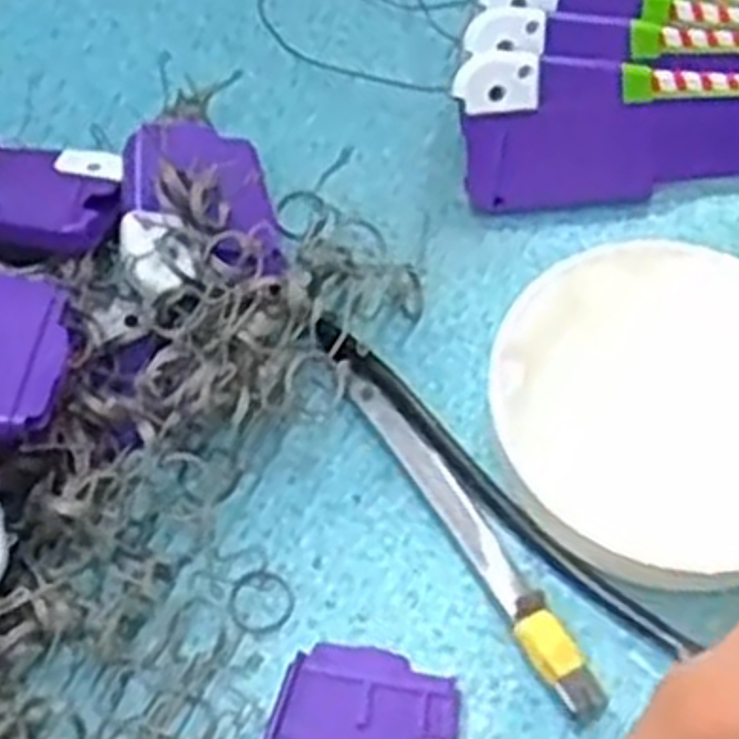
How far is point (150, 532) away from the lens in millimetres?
379

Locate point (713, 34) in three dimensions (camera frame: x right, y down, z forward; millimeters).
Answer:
(119, -116, 444)

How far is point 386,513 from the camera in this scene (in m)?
0.389

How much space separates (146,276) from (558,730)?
0.575 ft

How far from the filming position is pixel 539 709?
0.356 m

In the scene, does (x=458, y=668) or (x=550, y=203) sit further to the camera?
(x=550, y=203)

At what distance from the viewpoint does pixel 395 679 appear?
357 mm

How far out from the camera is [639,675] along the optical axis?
0.360 meters

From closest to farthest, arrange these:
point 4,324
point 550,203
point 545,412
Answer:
point 4,324, point 545,412, point 550,203

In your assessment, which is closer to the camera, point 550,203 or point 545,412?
point 545,412

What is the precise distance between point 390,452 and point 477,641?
6.3 cm

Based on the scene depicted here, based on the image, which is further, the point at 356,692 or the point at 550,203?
the point at 550,203

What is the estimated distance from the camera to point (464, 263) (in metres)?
0.432

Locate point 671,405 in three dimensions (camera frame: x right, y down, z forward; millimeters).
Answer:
(90, 10, 386)

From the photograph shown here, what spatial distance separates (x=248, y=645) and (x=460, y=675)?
59mm

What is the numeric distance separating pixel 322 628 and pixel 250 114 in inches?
7.60

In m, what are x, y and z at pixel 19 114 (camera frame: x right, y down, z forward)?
(-0.127, -0.092, 0.461)

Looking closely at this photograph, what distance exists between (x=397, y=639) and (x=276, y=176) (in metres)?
0.169

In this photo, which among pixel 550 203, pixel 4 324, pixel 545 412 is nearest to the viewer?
pixel 4 324

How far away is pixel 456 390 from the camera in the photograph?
408 millimetres

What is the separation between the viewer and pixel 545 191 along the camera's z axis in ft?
1.440

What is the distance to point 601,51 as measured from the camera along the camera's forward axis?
431 mm
